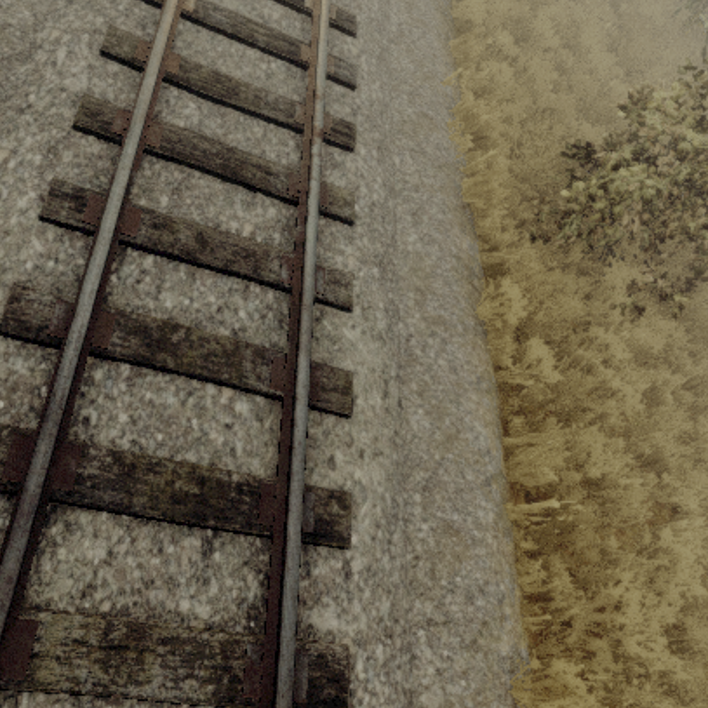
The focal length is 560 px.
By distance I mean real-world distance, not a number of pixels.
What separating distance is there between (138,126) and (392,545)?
3770mm

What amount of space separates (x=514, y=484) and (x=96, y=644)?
13.7ft

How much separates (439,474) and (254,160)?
316 centimetres

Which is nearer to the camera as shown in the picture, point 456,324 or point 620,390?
point 456,324

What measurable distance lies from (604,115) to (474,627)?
9.21 meters

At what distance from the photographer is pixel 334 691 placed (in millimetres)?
3157

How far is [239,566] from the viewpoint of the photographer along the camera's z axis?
3300 mm

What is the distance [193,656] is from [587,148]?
7.07 meters

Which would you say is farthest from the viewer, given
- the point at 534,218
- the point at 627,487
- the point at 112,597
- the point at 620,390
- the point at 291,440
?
the point at 534,218

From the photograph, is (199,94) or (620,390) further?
(620,390)

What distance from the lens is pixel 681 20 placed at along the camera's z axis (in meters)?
12.8

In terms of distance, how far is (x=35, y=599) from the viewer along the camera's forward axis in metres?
2.68

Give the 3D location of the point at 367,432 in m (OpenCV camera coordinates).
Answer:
(0.09, 0.62, 4.28)

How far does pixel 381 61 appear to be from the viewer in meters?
7.13

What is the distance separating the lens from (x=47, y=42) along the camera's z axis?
4.82 meters

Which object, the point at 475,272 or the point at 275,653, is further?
the point at 475,272

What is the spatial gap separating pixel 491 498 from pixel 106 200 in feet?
12.8

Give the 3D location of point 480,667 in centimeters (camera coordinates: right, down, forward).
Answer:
(89, 224, 393)

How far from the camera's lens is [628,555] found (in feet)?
18.0

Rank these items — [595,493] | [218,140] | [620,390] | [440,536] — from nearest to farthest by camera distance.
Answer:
[440,536] → [218,140] → [595,493] → [620,390]

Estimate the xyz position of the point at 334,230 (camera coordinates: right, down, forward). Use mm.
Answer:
(-205, -1092, 5205)

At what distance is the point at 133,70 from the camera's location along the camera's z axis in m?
5.02

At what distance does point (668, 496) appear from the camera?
6.48 m
